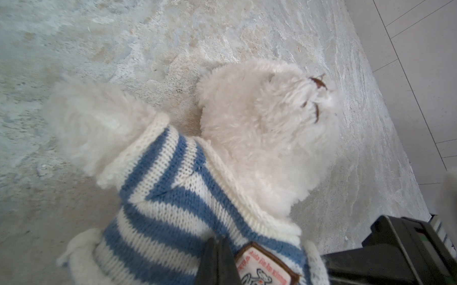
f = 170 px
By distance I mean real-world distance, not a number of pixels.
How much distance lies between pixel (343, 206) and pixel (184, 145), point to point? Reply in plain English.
The distance from pixel (343, 206) to pixel (184, 145) is 29.0 cm.
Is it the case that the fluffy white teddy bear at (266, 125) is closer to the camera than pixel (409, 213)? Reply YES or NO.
YES
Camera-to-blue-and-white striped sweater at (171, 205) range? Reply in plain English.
The blue-and-white striped sweater at (171, 205) has a depth from the camera of 8.1 cm.
